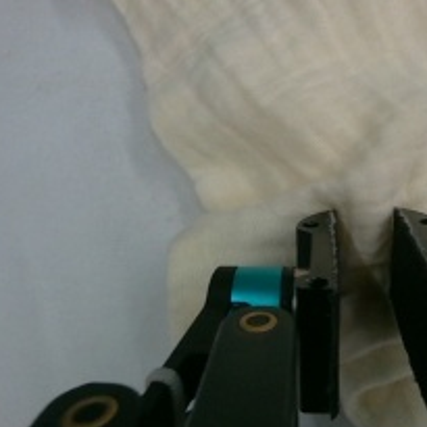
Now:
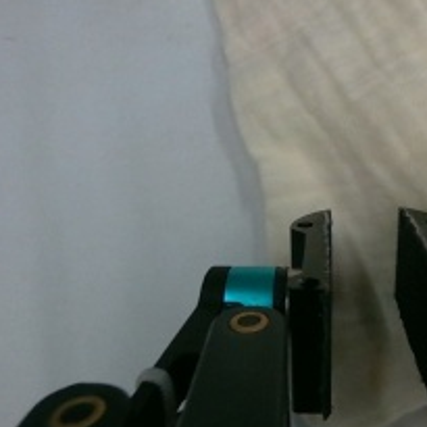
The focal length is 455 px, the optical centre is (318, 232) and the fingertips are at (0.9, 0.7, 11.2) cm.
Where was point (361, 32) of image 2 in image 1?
[264, 37]
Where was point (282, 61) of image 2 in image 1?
[191, 74]
